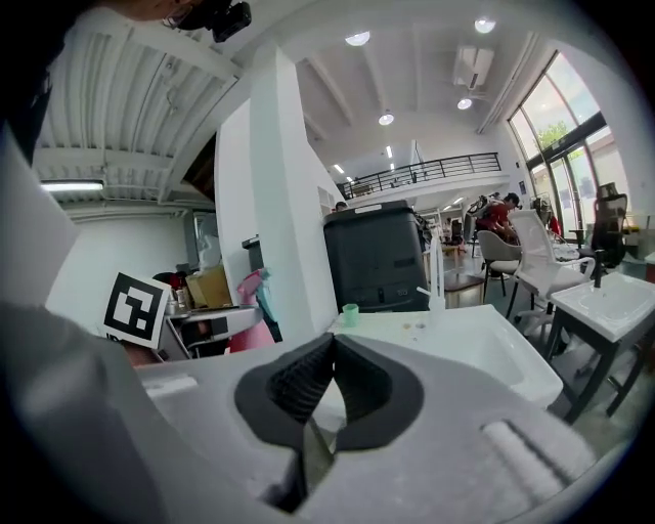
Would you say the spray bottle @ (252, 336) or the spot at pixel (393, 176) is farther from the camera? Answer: The spot at pixel (393, 176) is further.
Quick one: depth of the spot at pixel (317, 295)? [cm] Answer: I'd say 66.7 cm.
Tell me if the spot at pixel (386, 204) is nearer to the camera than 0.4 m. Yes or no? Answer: No.
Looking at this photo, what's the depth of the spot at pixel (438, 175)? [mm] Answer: Looks like 4520 mm.
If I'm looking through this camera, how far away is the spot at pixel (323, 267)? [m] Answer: Close to 0.753 m.
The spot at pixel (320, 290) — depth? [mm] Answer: It's roughly 698 mm from the lens.
